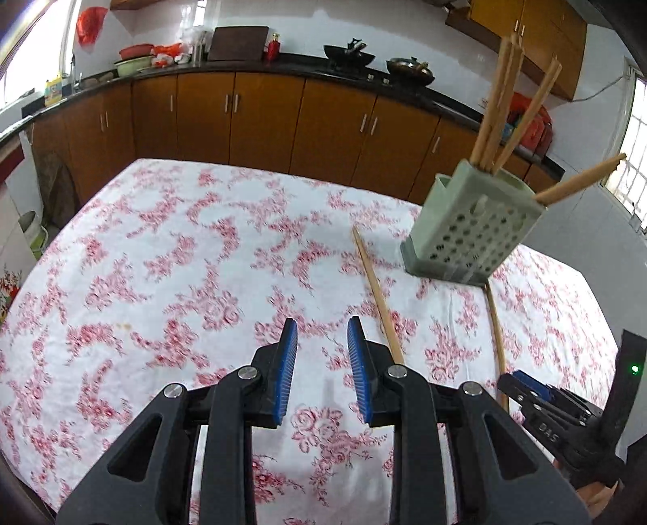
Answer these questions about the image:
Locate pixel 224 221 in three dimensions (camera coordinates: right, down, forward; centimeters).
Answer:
(-10.9, -4.5, 25.9)

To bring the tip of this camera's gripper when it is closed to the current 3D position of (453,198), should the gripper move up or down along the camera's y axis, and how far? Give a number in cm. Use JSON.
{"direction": "up", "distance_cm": 9.2}

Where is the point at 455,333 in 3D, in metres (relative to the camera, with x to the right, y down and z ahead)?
(0.133, 0.071, 0.218)

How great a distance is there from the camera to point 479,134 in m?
0.14

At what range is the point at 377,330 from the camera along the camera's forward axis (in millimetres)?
205

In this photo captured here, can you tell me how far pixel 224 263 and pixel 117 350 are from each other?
5.01 inches

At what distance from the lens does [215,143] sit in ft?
4.01

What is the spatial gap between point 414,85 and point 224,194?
4.729ft

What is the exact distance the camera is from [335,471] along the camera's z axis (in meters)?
0.12

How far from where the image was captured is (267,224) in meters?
0.27

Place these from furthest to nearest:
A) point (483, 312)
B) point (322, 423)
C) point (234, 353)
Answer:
1. point (483, 312)
2. point (234, 353)
3. point (322, 423)

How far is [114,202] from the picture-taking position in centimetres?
23.7

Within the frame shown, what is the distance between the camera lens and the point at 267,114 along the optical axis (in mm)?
1111

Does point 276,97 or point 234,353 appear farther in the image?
point 276,97

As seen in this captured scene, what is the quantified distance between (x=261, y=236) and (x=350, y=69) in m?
1.38

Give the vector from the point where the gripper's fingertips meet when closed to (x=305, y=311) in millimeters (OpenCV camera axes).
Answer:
(-14, 6, 74)

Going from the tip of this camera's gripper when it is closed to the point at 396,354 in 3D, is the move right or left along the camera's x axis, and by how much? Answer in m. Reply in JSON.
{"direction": "right", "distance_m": 0.061}

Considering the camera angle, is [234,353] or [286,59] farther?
[286,59]

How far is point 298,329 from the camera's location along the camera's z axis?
191 mm

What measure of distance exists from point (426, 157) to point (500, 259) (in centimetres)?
121.4

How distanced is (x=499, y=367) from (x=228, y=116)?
4.776ft

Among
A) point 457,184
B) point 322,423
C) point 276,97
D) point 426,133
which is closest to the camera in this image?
point 322,423

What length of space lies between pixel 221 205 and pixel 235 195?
0.03 m

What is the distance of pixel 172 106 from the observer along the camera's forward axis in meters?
1.02

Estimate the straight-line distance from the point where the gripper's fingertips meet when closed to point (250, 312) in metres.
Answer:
0.08

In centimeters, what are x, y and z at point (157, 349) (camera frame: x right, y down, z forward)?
(-12.3, 6.4, 14.7)
